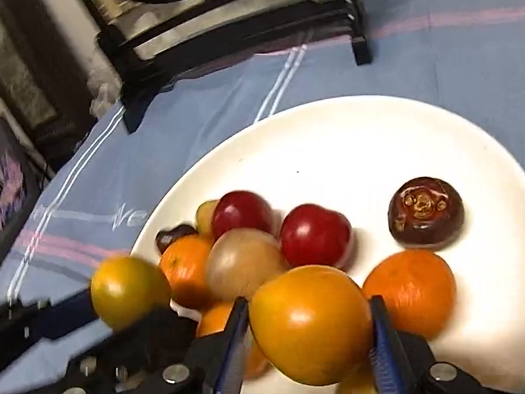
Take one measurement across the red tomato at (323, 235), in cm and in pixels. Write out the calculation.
True size ≈ 3.8 cm
Edges: (279, 234), (353, 236)
Size in pixels = √((353 − 279)² + (236 − 234)²) = 74 px
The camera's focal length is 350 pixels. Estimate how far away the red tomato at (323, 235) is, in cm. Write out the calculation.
Distance from the camera = focal length × true size ÷ size in pixels = 350 × 3.8 ÷ 74 = 18.0 cm
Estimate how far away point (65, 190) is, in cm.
40.3
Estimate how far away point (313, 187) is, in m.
0.244
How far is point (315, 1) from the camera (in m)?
0.365
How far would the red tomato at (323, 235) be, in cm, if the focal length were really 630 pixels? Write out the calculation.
Distance from the camera = focal length × true size ÷ size in pixels = 630 × 3.8 ÷ 74 = 32.4 cm
